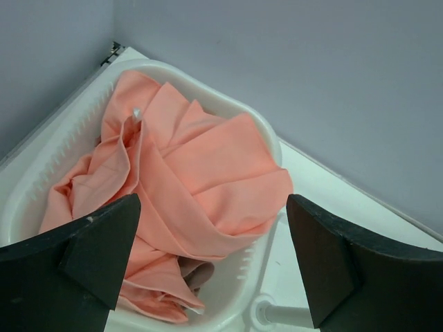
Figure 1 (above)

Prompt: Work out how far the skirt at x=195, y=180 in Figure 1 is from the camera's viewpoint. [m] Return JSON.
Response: {"answer_m": 0.355}

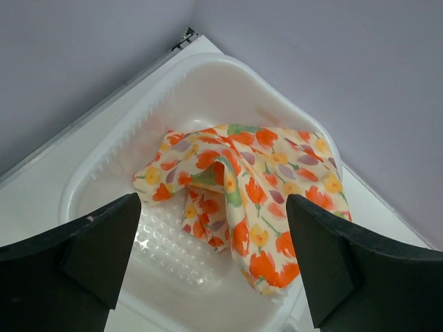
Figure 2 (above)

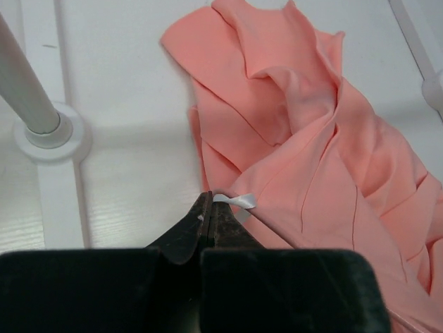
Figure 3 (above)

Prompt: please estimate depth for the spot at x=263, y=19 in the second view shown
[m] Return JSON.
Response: {"answer_m": 0.480}

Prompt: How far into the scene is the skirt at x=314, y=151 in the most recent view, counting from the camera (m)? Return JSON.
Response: {"answer_m": 0.239}

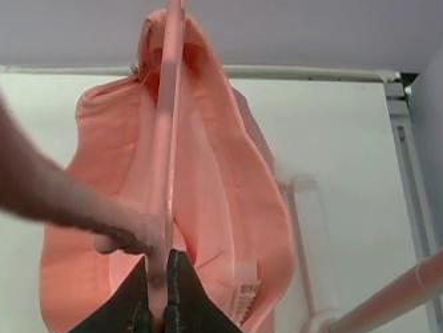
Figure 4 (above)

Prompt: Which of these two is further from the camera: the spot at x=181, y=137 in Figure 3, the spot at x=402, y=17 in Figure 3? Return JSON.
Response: {"answer": "spot at x=402, y=17 in Figure 3"}

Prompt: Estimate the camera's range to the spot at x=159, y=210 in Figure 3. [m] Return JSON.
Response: {"answer_m": 0.270}

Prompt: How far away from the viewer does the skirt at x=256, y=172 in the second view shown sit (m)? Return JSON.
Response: {"answer_m": 0.387}

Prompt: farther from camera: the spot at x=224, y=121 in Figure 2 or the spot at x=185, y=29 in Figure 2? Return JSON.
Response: {"answer": "spot at x=185, y=29 in Figure 2"}

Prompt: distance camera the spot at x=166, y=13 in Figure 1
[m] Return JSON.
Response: {"answer_m": 0.499}

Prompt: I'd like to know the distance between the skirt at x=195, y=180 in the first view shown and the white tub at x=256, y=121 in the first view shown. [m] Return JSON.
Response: {"answer_m": 0.155}

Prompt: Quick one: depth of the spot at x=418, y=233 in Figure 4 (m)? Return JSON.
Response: {"answer_m": 0.649}

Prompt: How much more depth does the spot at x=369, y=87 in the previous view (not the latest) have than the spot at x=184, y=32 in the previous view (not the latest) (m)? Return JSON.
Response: {"answer_m": 0.064}

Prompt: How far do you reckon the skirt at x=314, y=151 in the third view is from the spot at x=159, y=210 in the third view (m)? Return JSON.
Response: {"answer_m": 0.156}

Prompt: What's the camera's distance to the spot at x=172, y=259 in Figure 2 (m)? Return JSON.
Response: {"answer_m": 0.426}

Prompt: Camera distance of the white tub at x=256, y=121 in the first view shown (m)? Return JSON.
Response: {"answer_m": 0.440}

